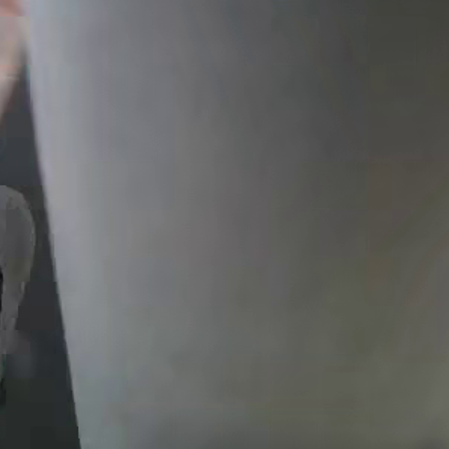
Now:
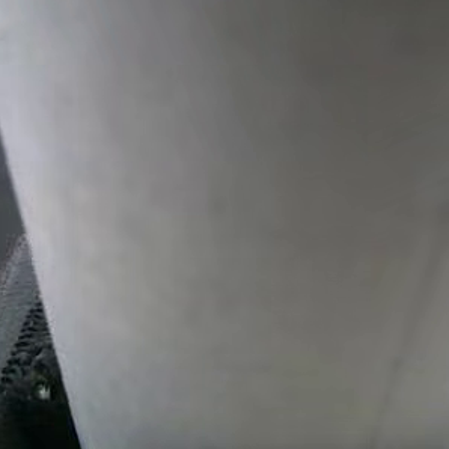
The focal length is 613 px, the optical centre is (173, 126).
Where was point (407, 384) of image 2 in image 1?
out of view
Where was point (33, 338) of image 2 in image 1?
on the gripper
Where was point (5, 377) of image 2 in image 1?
on the gripper
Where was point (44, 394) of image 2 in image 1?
on the gripper
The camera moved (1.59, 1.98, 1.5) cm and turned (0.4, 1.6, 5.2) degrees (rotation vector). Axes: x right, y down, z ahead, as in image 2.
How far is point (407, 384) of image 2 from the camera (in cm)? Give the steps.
Same point in image 1: out of view, so can't triangulate
Depth by eye ≈ 5.5 cm
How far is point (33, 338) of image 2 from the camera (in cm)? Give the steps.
Same point in image 1: it moves with the camera, so can't triangulate
Depth by eye ≈ 6.2 cm
